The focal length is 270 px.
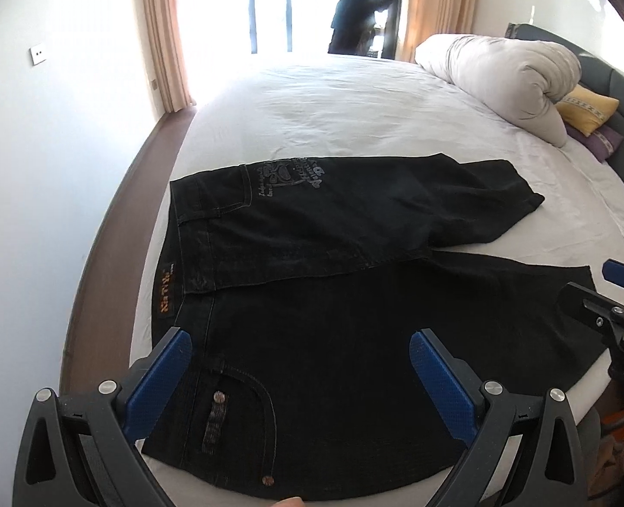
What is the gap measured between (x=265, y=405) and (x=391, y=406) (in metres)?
0.112

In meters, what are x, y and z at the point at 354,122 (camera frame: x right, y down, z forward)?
(0.100, -0.302, 0.557)

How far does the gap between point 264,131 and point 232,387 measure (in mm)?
481

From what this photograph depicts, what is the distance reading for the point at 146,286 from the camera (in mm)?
275

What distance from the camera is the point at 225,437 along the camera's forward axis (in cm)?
17.7

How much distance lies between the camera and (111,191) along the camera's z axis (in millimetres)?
1201

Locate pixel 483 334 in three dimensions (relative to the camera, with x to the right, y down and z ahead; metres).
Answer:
(0.197, 0.091, 0.249)

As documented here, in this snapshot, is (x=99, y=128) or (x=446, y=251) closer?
(x=446, y=251)

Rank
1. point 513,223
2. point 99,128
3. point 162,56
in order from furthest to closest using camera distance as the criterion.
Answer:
point 162,56 > point 99,128 > point 513,223

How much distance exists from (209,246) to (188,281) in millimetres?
50

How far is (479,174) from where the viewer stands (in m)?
0.459

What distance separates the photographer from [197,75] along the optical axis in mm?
1891

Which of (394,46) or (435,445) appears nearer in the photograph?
(435,445)

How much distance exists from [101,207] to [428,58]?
1997mm

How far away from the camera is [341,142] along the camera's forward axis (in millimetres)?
488

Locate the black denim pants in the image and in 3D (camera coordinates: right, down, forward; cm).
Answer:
(351, 322), at (3.9, 6.8, 25.4)

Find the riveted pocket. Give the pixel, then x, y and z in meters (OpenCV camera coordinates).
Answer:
(239, 413), at (-0.061, 0.137, 0.193)

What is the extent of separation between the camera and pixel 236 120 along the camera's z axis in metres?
0.548

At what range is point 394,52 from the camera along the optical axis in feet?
5.883

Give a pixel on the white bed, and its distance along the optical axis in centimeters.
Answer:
(330,106), 61.1 centimeters
